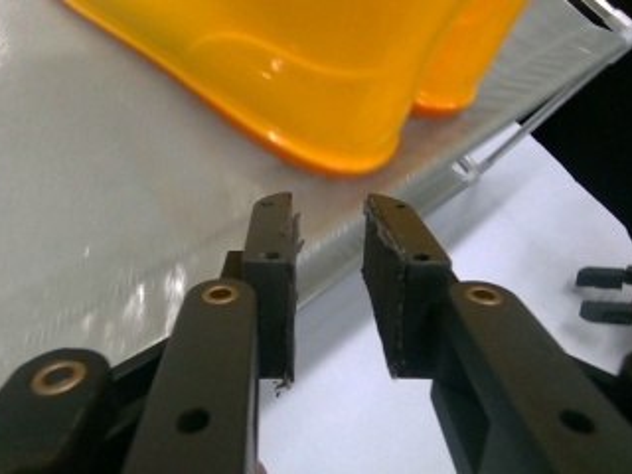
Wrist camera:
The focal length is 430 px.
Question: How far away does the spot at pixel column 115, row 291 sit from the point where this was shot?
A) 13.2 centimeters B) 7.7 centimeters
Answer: A)

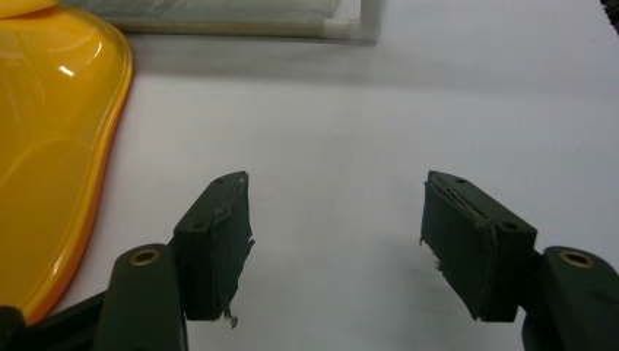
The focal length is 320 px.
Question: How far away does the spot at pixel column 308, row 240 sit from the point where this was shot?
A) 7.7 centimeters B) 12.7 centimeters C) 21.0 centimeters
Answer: B)

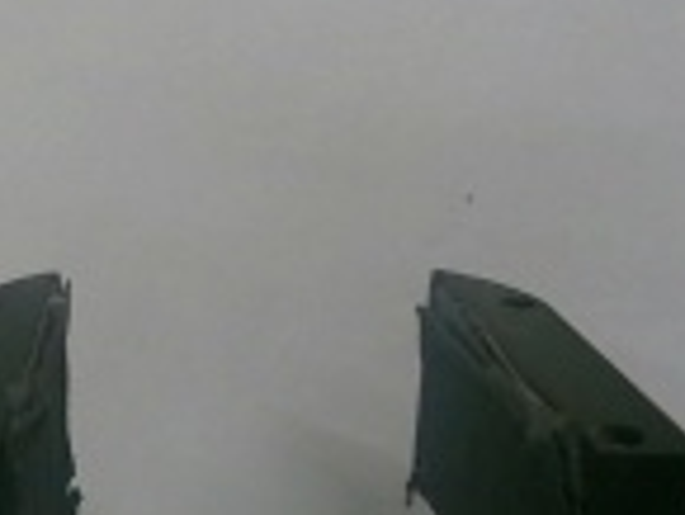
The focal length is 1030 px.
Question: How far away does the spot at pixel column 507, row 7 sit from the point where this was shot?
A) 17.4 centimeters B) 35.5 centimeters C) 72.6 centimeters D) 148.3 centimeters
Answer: A)

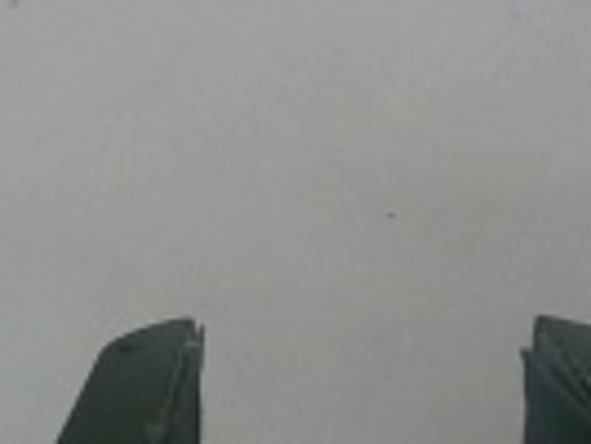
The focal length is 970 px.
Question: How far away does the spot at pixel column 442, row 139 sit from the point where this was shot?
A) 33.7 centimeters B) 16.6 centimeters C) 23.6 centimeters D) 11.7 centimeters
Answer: B)

